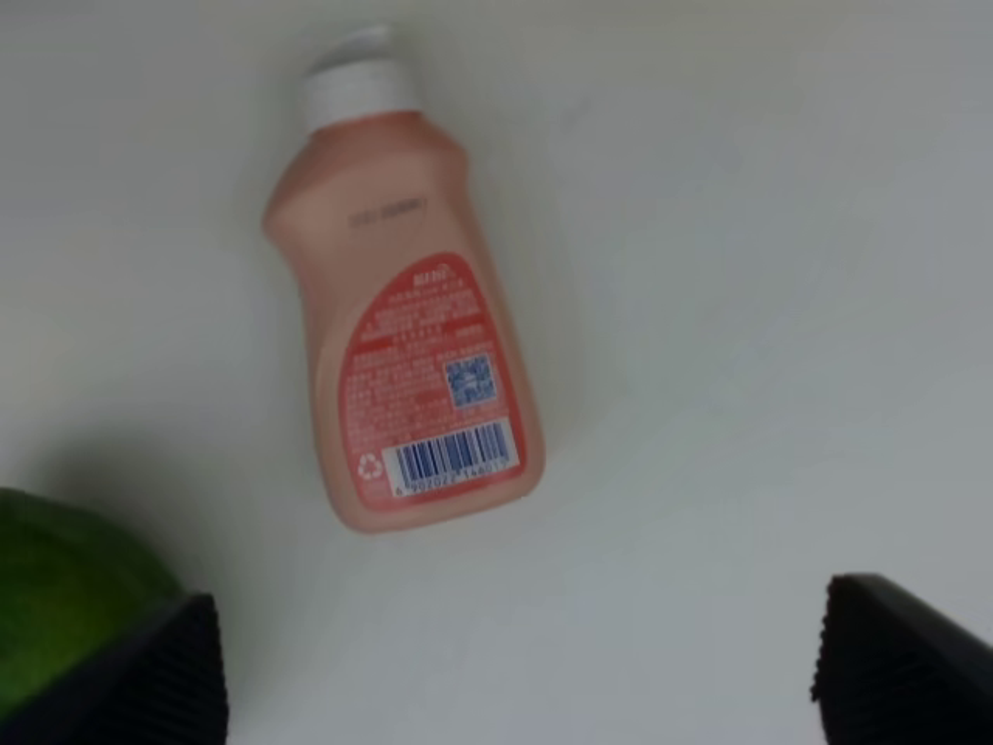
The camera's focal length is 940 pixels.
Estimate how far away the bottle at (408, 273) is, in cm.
21.3
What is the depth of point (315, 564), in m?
0.244
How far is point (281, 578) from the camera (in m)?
0.244
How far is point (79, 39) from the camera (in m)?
0.226
